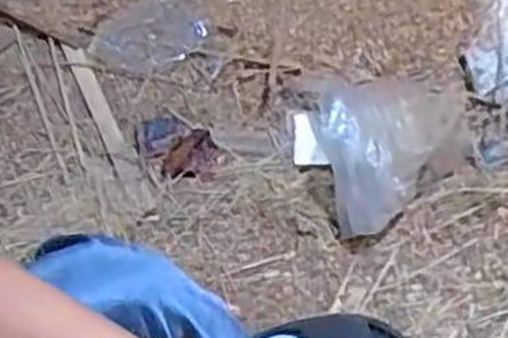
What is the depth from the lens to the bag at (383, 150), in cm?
92.0
